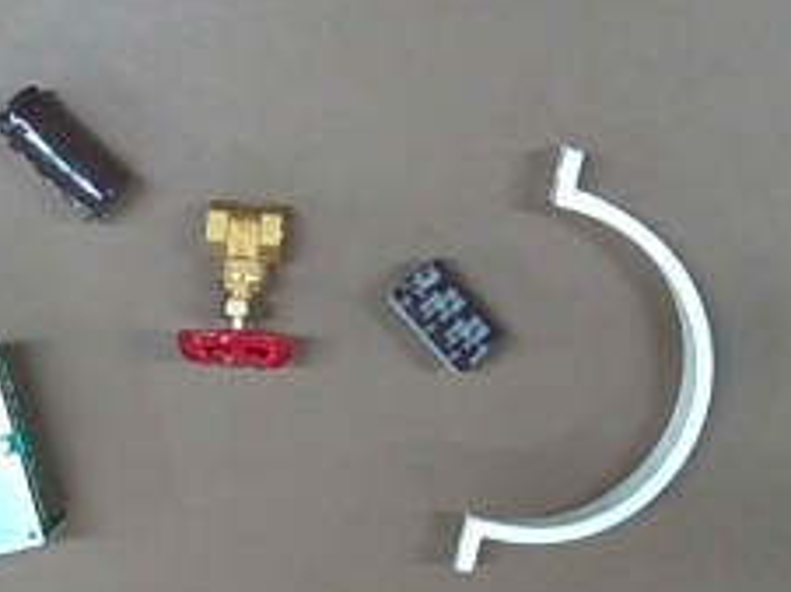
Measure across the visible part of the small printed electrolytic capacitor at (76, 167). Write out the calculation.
Physical size ≈ 6.5 cm
Endpoints: (10, 101), (114, 205)
Apparent size = √((114 − 10)² + (205 − 101)²) = 147 px
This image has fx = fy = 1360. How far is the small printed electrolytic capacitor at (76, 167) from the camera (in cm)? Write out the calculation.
Depth = focal length × physical size ÷ apparent size = 1360 × 6.5 ÷ 147 = 60.1 cm
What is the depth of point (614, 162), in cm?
61.6
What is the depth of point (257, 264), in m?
0.607
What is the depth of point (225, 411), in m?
0.642
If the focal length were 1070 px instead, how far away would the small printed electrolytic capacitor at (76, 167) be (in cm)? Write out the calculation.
Depth = focal length × physical size ÷ apparent size = 1070 × 6.5 ÷ 147 = 47.3 cm
